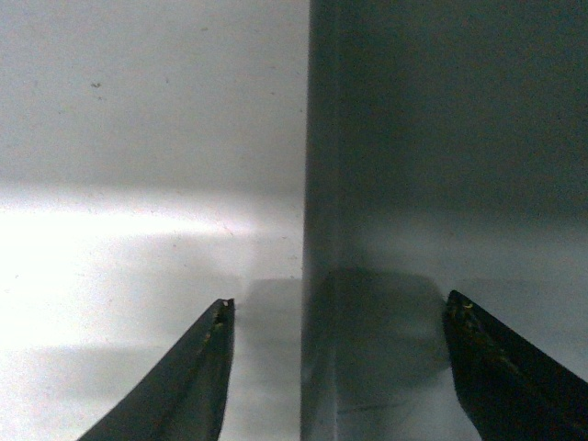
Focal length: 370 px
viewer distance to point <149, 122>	109 millimetres
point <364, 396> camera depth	99 millimetres
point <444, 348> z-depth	98 millimetres
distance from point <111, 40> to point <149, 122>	28 millimetres
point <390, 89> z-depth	107 millimetres
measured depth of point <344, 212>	103 millimetres
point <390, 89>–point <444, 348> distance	73 millimetres
